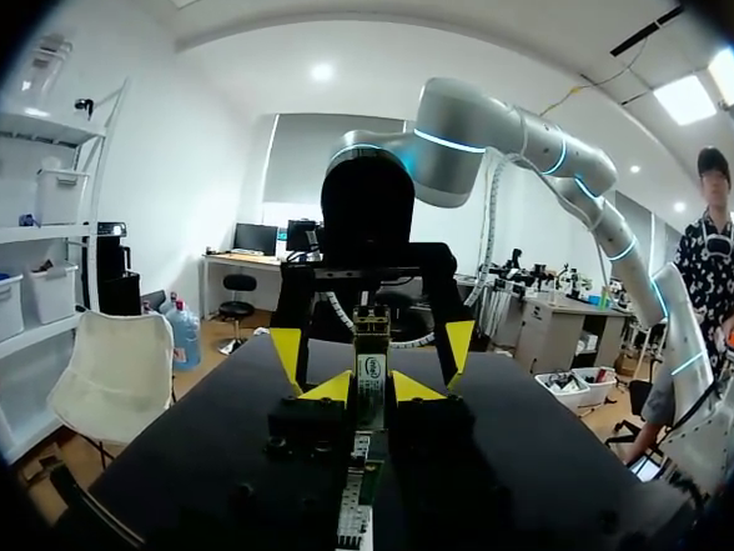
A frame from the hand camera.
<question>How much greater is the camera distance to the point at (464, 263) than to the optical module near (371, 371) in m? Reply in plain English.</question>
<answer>The range offset of the point at (464, 263) beyond the optical module near (371, 371) is 2.83 m.</answer>
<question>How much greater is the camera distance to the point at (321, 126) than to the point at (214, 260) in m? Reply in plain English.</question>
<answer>The range offset of the point at (321, 126) beyond the point at (214, 260) is 0.49 m.</answer>
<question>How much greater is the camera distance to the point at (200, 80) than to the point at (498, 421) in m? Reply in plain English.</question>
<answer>The range offset of the point at (200, 80) beyond the point at (498, 421) is 1.27 m.</answer>
